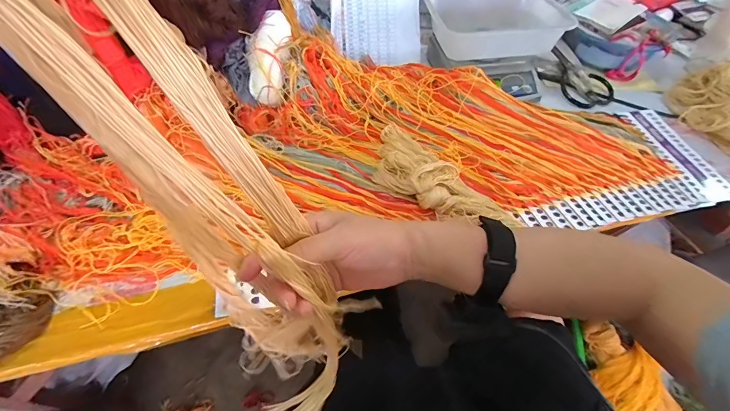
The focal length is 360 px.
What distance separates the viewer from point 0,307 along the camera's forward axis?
43.8cm

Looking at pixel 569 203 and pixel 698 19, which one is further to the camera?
pixel 698 19

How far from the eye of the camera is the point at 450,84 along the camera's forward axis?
0.681 meters

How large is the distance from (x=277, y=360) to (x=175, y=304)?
0.509 ft

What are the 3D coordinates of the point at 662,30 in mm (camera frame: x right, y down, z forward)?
(676, -397, 769)

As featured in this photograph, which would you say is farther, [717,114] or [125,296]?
[717,114]

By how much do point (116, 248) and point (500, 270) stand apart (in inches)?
20.18

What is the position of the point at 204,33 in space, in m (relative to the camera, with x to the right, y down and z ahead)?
(-0.252, -0.272, 0.564)

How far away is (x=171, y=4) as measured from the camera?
54.3 cm

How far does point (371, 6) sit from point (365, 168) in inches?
15.08

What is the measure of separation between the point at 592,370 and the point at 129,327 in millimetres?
1029

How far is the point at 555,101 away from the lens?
2.405ft

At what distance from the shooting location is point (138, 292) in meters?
0.492

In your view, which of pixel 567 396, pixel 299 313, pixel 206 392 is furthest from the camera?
pixel 206 392

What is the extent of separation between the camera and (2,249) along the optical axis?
46.6 cm

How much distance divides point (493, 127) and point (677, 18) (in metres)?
0.731

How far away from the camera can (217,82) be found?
1.955ft

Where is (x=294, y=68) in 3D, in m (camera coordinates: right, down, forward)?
(-0.121, -0.238, 0.611)

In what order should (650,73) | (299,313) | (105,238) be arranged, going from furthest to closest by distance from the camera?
(650,73) → (105,238) → (299,313)

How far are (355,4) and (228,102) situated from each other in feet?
1.118

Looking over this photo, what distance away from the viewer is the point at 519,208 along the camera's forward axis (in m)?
0.561

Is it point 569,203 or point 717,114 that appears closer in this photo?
point 569,203

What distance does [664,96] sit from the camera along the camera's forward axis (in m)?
0.724
